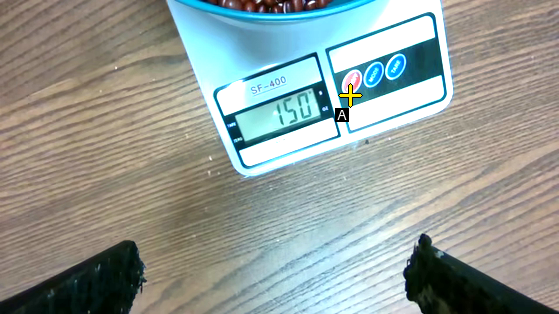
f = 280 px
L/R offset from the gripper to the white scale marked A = 4.5 centimeters to the right
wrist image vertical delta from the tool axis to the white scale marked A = 2.8 centimeters up
